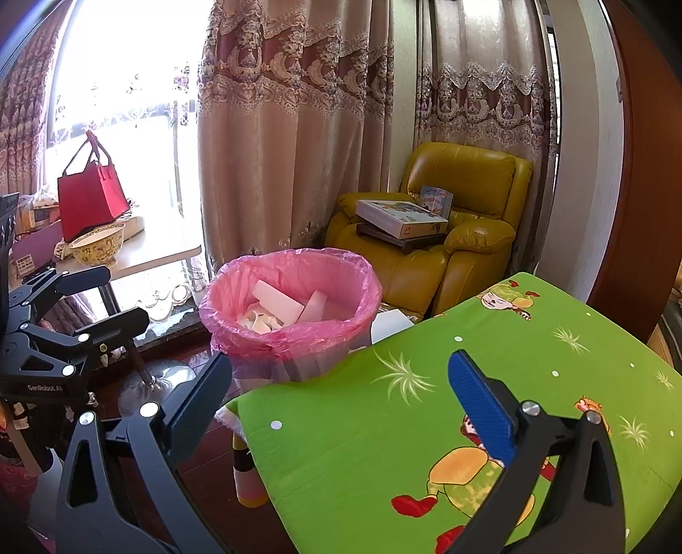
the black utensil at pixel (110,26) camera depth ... Not in the image.
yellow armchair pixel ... (460,230)
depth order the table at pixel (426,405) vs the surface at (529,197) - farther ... The surface at (529,197).
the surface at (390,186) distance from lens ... 1.75 m.
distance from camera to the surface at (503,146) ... 1.34 m.
